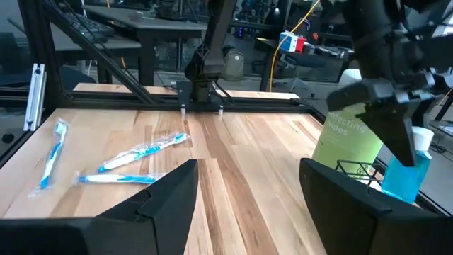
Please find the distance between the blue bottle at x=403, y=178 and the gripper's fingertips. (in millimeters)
About 254mm straight-line.
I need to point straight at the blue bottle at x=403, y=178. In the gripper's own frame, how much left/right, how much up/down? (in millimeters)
The gripper should go 193mm right and 95mm down.
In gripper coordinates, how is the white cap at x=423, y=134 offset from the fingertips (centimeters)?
Move the gripper 20.8cm right, 4.3cm down and 14.4cm forward.
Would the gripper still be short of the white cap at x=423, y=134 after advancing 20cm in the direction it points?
no
